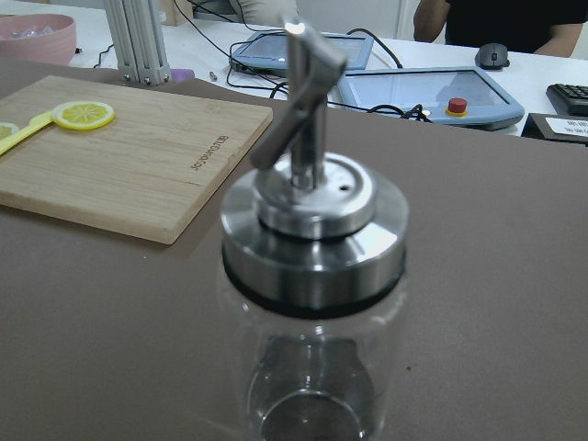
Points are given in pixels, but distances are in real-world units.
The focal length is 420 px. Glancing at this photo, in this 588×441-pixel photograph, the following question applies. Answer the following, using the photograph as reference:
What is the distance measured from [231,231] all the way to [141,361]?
19.3 centimetres

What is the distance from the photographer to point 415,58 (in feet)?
3.300

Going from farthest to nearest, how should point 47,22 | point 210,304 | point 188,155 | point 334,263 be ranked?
point 47,22
point 188,155
point 210,304
point 334,263

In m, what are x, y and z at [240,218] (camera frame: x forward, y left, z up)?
(0.107, 0.014, 0.000)

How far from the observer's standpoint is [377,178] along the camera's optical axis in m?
0.117

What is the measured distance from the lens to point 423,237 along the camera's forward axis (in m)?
0.348

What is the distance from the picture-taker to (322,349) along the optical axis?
0.110 metres

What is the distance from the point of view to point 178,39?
1.116 m

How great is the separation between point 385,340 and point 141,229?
0.270 m

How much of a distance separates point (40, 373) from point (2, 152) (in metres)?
0.267

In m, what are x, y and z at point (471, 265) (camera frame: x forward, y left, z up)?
(0.323, -0.134, -0.036)

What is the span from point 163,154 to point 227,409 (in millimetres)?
270

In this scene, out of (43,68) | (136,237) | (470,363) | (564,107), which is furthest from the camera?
(564,107)

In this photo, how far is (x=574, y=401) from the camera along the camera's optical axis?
24.0cm

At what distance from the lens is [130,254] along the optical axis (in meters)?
0.334

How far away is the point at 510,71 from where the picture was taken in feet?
3.093

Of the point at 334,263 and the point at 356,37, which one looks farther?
the point at 356,37

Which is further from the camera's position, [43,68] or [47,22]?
[47,22]

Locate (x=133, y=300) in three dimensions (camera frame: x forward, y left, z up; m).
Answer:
(0.297, 0.113, -0.057)

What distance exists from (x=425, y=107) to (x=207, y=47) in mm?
617

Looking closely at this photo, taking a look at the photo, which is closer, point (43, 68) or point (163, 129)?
point (163, 129)

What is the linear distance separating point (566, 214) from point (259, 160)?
14.45 inches

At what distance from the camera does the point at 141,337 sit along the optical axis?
0.273 meters
